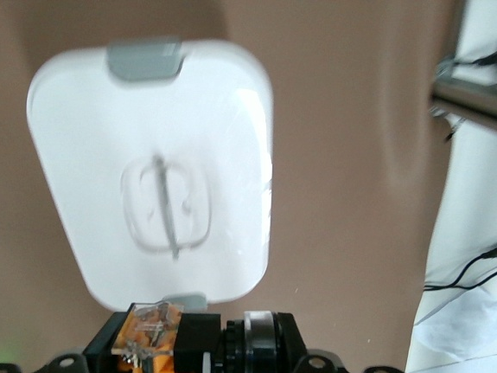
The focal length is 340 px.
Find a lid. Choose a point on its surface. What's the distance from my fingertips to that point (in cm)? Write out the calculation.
Where the fingertips would meet: pixel (202, 338), depth ≈ 16.4 cm
Lid: pixel (152, 130), depth ≈ 32.9 cm
Ahead = object depth - fingertip depth = 32.9 - 16.4 = 16.5 cm
Right of the fingertips ≈ -5.9 cm
Down from the fingertips ≈ -14.2 cm
Distance = sqrt(ahead^2 + right^2 + down^2) = sqrt(16.5^2 + (-5.9)^2 + (-14.2)^2) = 22.6 cm
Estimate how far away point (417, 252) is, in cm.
68.6
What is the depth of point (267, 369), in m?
0.12
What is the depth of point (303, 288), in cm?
69.4
